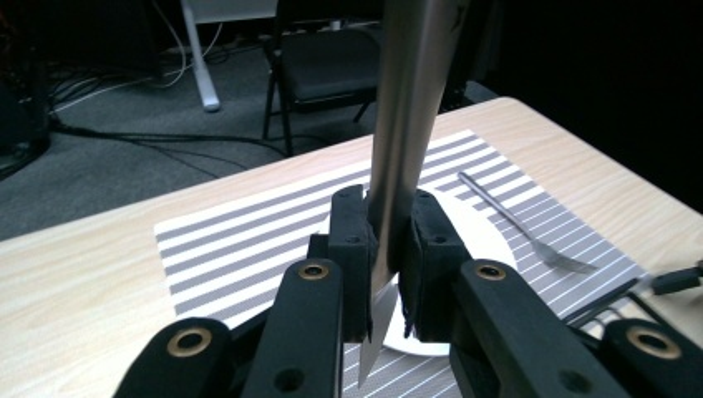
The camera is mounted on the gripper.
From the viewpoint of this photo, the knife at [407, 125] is 6.7 centimetres away.
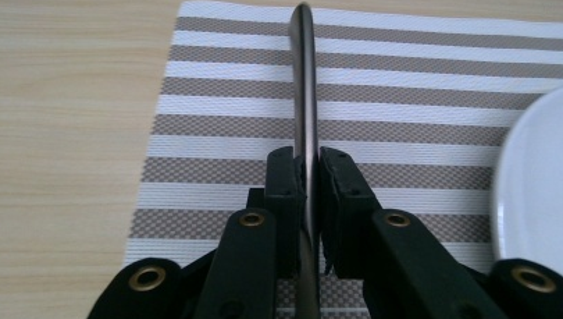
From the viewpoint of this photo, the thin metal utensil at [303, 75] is 11.0 centimetres away.
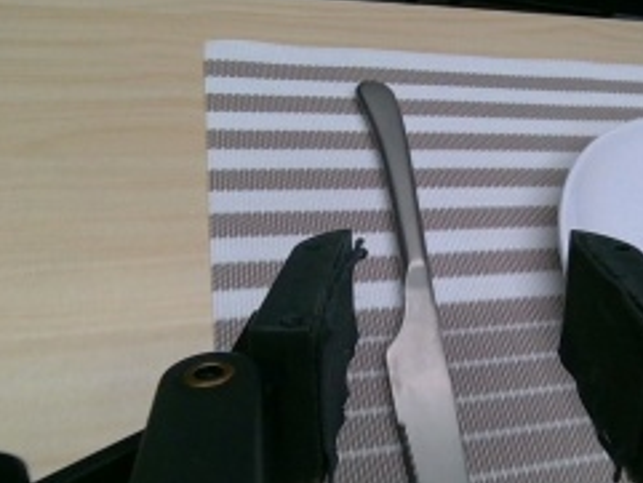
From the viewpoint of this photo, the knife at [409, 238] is 22.3 centimetres away.
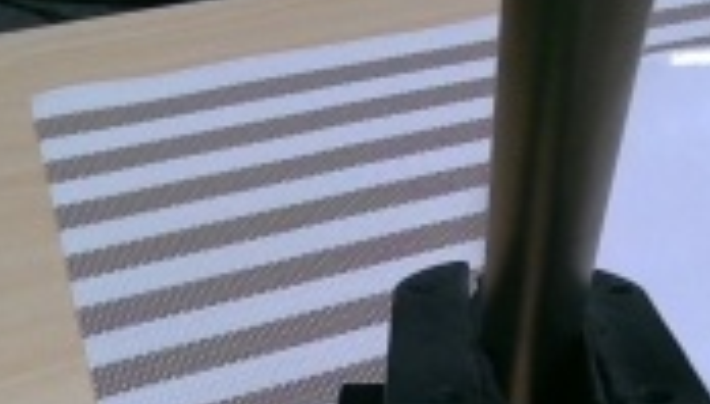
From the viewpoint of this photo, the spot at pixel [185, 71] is 35.4 centimetres away.
